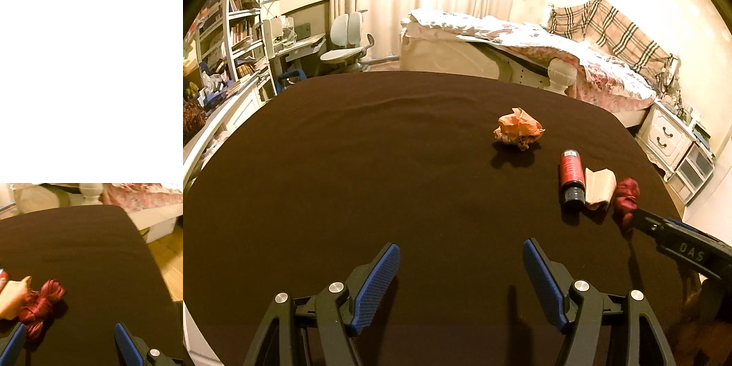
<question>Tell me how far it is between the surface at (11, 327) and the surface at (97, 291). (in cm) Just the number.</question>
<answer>10.1</answer>
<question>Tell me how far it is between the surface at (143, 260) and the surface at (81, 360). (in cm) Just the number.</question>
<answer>14.7</answer>
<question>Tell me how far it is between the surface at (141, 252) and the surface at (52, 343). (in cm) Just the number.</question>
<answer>16.6</answer>
